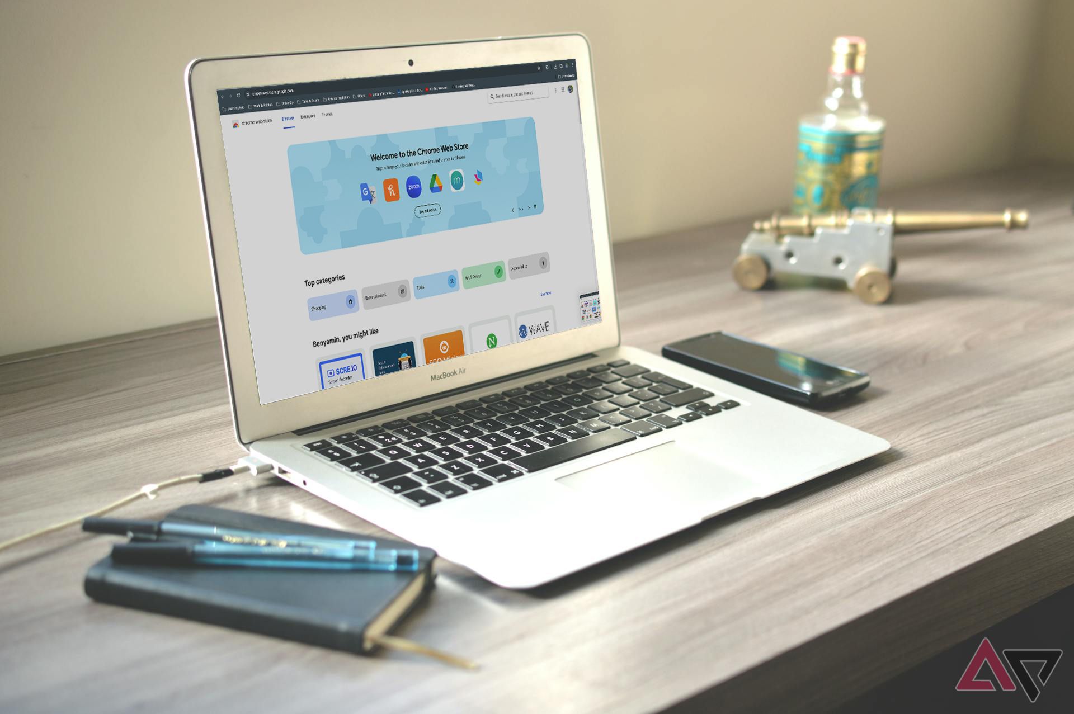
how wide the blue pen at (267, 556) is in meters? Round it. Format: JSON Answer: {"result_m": 0.01}
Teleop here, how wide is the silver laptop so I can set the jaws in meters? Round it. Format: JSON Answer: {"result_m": 0.26}
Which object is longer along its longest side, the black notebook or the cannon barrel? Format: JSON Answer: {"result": "cannon barrel"}
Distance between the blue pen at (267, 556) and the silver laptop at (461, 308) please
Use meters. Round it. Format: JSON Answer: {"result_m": 0.24}
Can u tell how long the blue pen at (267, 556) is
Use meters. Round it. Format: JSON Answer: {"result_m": 0.14}
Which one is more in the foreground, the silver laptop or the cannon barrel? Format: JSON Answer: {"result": "silver laptop"}
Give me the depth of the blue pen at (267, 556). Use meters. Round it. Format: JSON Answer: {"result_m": 0.68}
